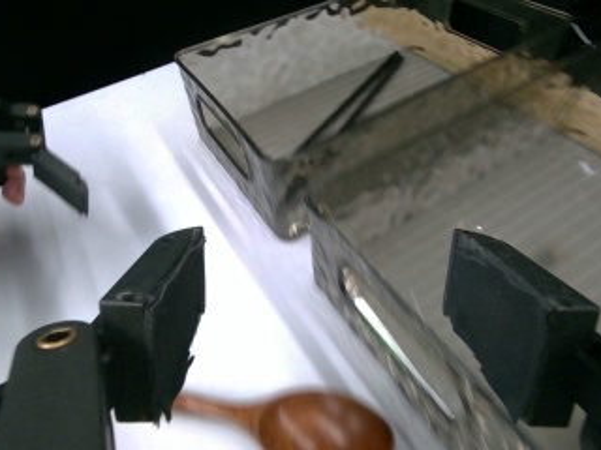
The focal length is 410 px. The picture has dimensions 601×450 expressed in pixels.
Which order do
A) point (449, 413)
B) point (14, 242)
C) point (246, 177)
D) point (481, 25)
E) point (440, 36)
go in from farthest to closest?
point (440, 36) > point (481, 25) > point (14, 242) > point (246, 177) > point (449, 413)

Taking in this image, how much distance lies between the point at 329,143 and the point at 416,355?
0.12 m

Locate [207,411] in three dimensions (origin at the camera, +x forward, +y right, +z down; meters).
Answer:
(0.205, -0.047, 0.095)

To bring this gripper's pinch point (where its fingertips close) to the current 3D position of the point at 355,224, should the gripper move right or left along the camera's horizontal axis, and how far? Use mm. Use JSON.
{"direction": "right", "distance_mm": 29}

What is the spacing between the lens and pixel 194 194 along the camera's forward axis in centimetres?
32.2

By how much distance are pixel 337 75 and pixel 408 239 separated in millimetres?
210

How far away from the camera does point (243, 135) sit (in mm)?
243

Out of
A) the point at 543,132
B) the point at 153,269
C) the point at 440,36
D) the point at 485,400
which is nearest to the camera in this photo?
the point at 153,269

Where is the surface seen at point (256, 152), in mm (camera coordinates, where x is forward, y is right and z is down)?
(234, -26, -42)

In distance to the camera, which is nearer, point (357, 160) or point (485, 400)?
point (485, 400)

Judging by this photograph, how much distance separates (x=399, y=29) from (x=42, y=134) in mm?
345

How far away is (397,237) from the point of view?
0.28 metres

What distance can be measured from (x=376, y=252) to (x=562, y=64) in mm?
170

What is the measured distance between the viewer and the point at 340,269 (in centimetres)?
20.8

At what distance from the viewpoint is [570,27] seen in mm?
308

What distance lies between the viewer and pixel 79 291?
27.1cm

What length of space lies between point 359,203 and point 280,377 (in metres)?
0.11

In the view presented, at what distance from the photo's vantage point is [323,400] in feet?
0.65

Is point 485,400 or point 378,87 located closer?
point 485,400

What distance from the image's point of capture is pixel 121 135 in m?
0.38

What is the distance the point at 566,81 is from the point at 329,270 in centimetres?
21.8

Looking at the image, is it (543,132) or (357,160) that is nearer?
(357,160)

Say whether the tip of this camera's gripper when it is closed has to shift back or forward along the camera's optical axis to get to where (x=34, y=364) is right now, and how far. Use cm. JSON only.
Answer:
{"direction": "back", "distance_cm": 5.7}

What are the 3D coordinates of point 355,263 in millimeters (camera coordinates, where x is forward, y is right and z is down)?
(186, 25, 17)

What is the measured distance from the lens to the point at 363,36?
40.0 cm

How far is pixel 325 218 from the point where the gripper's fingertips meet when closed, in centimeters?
8.3

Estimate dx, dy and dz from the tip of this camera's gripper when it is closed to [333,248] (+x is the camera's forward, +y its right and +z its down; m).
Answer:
(0.090, 0.012, 0.005)
